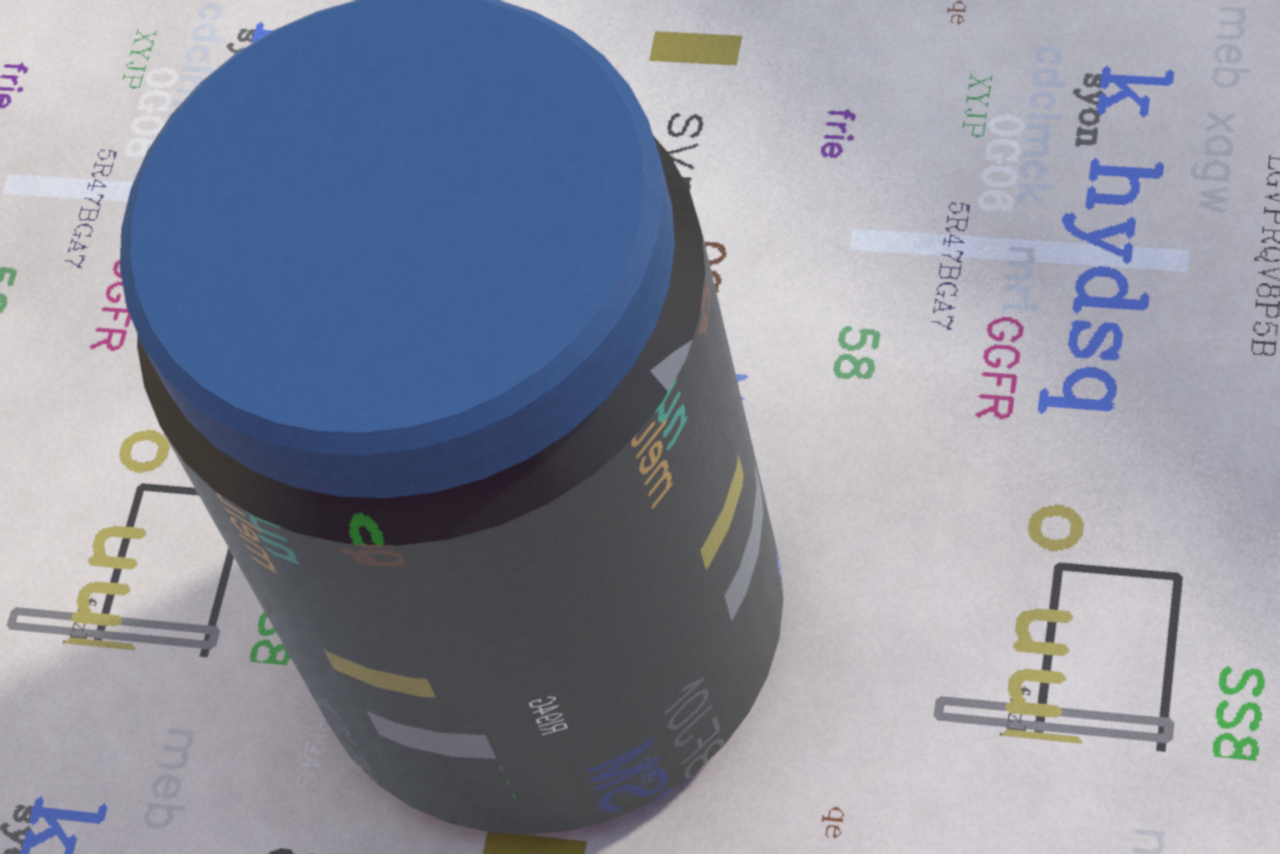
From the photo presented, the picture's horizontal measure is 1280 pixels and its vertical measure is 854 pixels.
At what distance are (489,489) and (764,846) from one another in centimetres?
10.7

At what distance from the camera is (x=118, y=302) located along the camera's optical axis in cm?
53.8

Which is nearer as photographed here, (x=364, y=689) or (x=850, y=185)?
(x=364, y=689)

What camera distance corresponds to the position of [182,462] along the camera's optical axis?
0.405 meters

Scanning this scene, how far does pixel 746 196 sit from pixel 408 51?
0.137 meters

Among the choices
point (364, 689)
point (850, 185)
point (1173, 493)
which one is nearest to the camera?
point (364, 689)

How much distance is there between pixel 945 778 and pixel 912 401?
6.7cm

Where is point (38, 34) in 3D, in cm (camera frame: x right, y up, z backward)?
(-11.1, 7.2, -57.1)

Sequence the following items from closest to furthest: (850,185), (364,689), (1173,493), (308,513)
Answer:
(308,513) → (364,689) → (1173,493) → (850,185)

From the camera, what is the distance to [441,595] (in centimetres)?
40.1

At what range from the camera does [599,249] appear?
1.255ft

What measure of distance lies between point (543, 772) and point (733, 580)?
0.130 feet

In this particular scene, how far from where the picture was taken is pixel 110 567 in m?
0.512

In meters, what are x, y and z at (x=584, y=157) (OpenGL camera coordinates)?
(-0.007, 0.034, -0.390)

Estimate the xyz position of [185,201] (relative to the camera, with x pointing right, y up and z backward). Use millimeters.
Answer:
(-58, 29, -395)

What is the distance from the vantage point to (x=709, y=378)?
0.410 meters

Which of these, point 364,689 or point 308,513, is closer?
point 308,513

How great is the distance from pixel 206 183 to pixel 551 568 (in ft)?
0.218

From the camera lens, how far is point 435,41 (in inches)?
15.84

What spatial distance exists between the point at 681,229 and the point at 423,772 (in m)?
0.100

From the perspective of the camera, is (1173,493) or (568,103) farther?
(1173,493)

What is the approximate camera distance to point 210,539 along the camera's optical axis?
51.2 cm

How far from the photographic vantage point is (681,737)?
459mm
